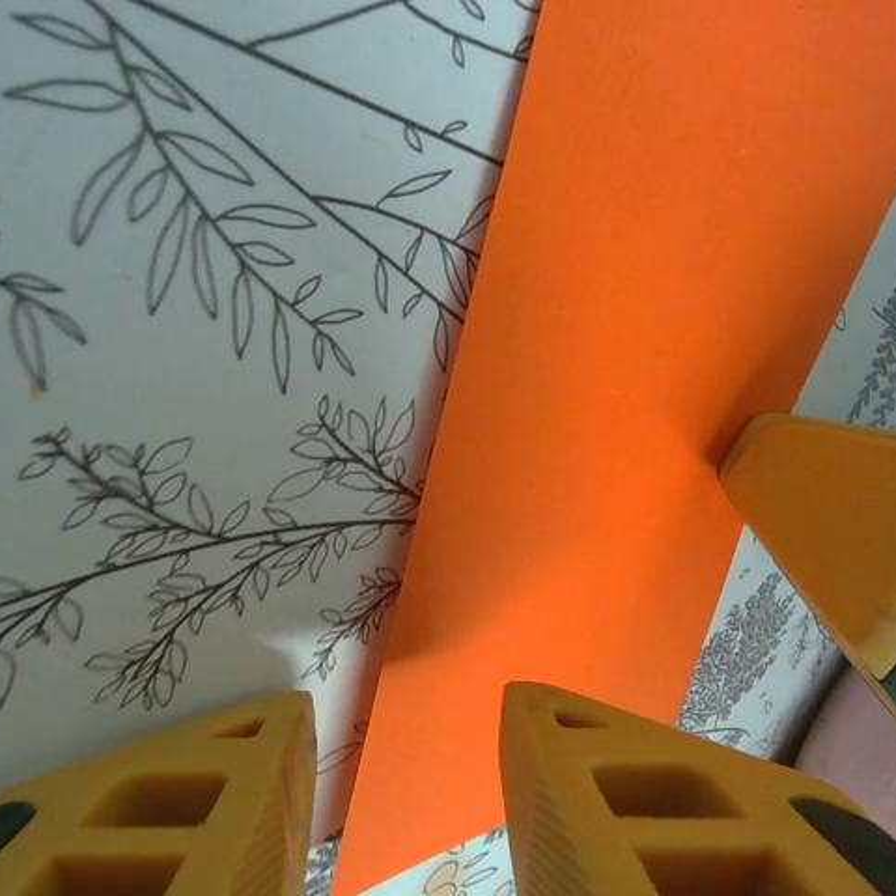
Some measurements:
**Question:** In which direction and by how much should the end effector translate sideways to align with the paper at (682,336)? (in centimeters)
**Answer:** right: 4.2 centimeters

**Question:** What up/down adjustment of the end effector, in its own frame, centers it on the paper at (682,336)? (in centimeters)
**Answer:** up: 3.9 centimeters

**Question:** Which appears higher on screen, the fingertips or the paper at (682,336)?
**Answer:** the paper at (682,336)

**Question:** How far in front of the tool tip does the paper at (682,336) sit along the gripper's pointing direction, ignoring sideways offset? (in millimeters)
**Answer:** 41 millimeters

